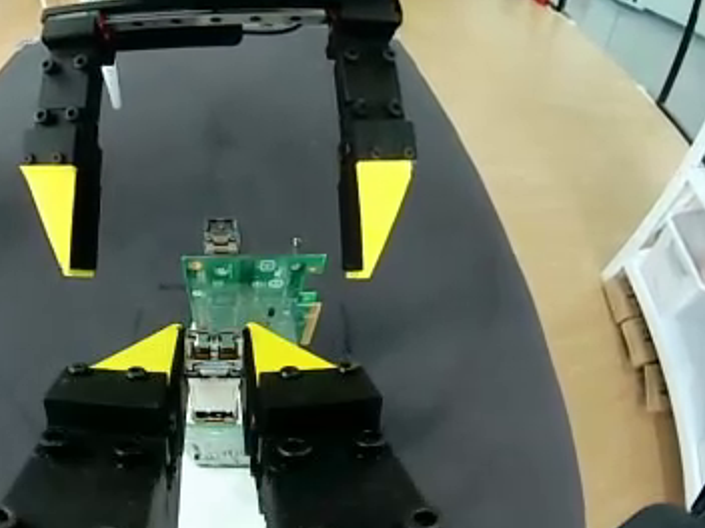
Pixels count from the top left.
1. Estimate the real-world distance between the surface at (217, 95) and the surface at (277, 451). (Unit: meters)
0.500 m
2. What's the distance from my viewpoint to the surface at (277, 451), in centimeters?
7.4 cm
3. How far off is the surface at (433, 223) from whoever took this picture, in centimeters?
41.3 cm
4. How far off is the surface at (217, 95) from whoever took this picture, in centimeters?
48.1 cm
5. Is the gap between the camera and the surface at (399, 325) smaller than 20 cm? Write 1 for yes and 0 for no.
0
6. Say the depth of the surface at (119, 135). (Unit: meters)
0.413 m
